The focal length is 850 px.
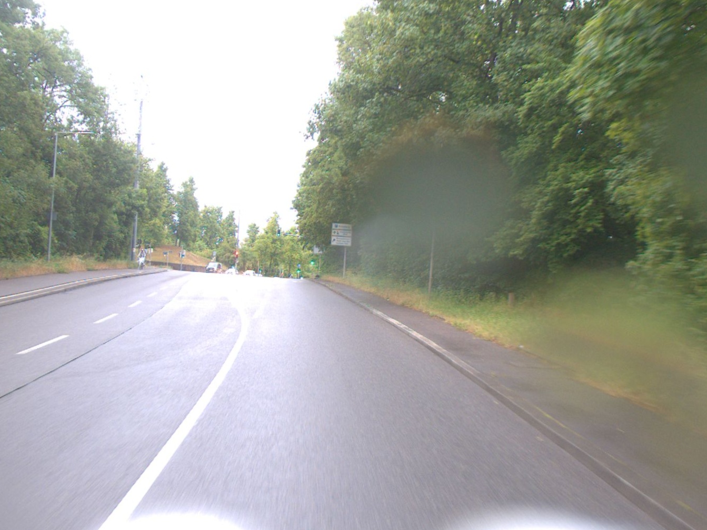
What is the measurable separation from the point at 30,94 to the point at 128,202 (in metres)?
36.7

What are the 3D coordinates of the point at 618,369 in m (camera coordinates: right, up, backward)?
(3.21, -1.21, -10.31)

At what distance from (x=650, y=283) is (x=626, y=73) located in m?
4.24

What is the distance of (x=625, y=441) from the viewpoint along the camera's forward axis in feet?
22.7

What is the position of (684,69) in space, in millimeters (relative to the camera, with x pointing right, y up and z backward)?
(3718, 2100, -9581)

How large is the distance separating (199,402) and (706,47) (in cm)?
640

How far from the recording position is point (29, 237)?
50.3 meters

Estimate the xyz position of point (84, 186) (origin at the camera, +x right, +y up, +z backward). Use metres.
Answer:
(-18.45, 5.17, -58.09)

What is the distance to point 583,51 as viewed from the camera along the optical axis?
33.2ft

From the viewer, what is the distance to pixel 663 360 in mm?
10285

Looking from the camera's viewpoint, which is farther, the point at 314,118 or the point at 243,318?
the point at 314,118

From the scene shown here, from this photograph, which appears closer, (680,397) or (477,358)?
(680,397)

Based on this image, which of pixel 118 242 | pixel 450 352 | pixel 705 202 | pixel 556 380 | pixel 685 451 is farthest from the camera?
pixel 118 242

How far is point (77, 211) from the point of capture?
197ft

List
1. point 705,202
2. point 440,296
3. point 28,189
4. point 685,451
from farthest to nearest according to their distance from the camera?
1. point 28,189
2. point 440,296
3. point 705,202
4. point 685,451

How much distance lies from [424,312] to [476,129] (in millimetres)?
5106

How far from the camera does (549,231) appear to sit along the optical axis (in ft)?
75.1

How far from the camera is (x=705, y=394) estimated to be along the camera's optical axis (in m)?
7.80

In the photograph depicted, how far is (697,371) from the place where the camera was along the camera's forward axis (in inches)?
373

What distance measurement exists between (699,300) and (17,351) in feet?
32.4

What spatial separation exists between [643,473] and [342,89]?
2467cm

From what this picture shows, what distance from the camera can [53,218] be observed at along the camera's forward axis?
50068mm

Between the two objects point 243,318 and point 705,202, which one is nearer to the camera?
point 705,202
